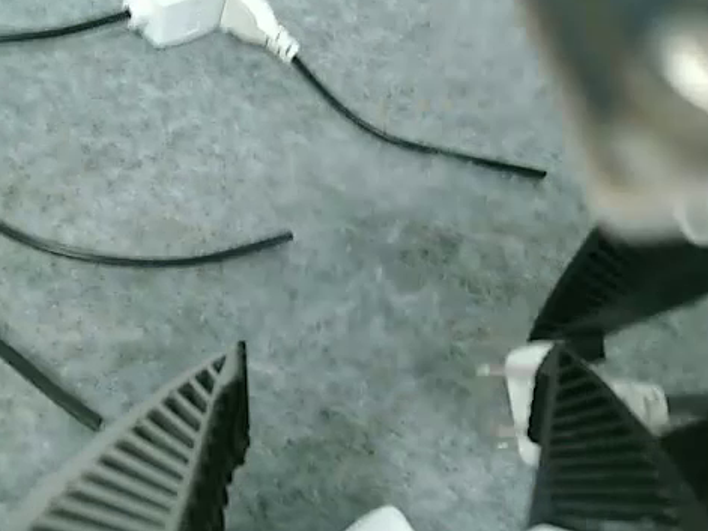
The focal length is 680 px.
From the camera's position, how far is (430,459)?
0.717ft

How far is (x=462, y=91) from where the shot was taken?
0.335 metres

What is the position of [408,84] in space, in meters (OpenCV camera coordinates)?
(0.026, -0.087, 0.325)

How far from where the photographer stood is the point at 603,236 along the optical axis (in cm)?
14.5

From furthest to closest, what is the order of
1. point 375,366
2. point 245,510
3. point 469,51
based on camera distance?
point 469,51 > point 375,366 > point 245,510

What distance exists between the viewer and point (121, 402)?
0.647 ft

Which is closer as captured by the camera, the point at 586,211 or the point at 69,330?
the point at 69,330

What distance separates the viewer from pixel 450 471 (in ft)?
0.716

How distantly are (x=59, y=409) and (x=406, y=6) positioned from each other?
0.273 m

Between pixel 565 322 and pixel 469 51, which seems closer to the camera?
pixel 565 322

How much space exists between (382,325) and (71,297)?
10.4 cm

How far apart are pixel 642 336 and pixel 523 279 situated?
52 millimetres

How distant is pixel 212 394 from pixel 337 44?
25.7 centimetres

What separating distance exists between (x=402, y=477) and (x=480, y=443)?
1.24 inches

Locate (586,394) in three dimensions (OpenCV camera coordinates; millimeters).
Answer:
(34, 19, 101)

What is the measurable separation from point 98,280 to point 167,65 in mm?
112

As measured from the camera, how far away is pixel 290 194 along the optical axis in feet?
0.863

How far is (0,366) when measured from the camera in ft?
0.628

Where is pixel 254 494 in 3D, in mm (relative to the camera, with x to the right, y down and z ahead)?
(-28, 65, 195)

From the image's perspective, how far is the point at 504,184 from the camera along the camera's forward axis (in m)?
0.304

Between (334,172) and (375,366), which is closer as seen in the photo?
(375,366)

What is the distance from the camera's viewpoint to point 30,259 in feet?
0.699

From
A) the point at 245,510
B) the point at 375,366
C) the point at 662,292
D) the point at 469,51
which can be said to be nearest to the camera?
the point at 662,292
